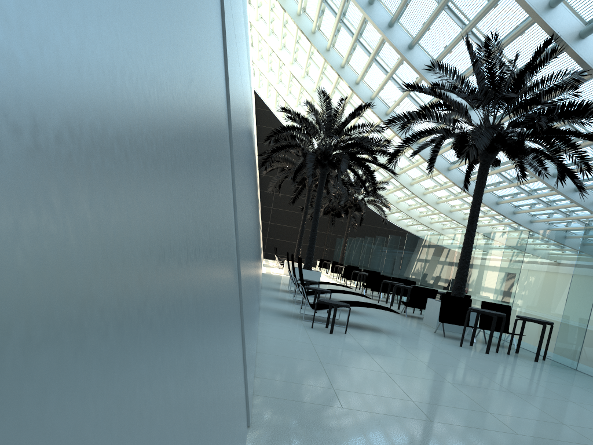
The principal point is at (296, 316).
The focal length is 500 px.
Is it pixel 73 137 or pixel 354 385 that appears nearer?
pixel 73 137

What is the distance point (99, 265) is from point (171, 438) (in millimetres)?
457

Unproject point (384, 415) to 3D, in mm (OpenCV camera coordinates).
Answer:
(778, 874, 4475)

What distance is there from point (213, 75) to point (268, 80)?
115 ft

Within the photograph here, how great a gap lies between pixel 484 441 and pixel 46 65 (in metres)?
4.38

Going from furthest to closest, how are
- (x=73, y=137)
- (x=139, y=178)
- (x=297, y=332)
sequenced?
(x=297, y=332) → (x=139, y=178) → (x=73, y=137)

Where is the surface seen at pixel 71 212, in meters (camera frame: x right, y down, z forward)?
(-0.23, -0.11, 0.51)

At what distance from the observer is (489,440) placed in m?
4.29

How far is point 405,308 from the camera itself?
543 inches

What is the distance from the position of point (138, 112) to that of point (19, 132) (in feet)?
1.47

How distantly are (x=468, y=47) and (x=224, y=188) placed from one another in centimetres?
1057

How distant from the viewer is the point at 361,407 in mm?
4600

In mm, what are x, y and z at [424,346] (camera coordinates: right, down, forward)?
(2288, 529, 9004)

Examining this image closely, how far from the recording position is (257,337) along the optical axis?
705 cm

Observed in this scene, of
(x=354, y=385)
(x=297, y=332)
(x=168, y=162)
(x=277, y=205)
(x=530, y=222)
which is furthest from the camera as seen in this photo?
(x=277, y=205)

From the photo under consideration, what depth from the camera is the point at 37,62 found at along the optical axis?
1.48 feet

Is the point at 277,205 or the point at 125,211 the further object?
the point at 277,205

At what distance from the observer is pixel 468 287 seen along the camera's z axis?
1469 cm

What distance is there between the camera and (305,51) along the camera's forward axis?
25.3 metres

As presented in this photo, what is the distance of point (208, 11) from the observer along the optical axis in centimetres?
226

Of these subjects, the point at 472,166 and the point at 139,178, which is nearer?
the point at 139,178

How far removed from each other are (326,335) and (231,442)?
19.9 ft

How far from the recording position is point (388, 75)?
19592mm
